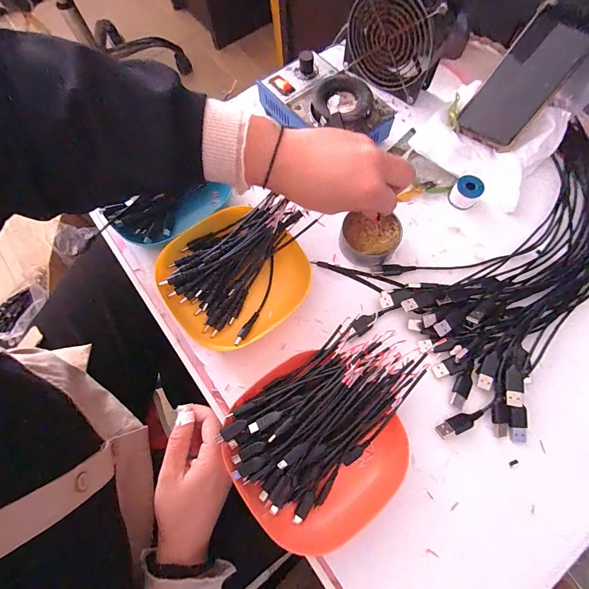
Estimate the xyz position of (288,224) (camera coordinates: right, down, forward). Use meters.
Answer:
(-0.007, -0.072, 0.337)

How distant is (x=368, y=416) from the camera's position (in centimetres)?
28.0

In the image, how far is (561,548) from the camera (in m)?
0.27

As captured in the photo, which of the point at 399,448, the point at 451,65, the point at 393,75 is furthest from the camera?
the point at 451,65

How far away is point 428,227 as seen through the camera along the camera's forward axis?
0.38m

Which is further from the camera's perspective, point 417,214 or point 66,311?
point 66,311

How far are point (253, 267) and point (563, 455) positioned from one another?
0.33 meters

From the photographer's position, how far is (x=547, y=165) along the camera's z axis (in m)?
0.39

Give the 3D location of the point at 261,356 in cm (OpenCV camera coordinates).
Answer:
(-3.4, 6.3, 33.2)

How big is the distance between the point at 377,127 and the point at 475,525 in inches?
16.08

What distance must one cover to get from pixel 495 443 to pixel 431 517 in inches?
3.43

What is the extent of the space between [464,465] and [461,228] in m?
0.25

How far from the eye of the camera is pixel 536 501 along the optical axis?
0.28 m

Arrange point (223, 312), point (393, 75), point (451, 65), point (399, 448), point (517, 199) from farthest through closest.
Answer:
point (451, 65), point (393, 75), point (517, 199), point (223, 312), point (399, 448)

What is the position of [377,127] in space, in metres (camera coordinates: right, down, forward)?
(0.096, -0.195, 0.382)

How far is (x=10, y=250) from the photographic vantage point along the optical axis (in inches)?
26.83

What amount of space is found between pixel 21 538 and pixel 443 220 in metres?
0.45

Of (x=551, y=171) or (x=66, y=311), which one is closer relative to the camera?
(x=551, y=171)

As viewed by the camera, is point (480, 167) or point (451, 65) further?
point (451, 65)

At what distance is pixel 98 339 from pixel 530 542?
0.57 metres

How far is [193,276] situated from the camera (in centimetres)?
33.0

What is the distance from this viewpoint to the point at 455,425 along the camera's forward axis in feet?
0.98

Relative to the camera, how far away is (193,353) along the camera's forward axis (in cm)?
32.9
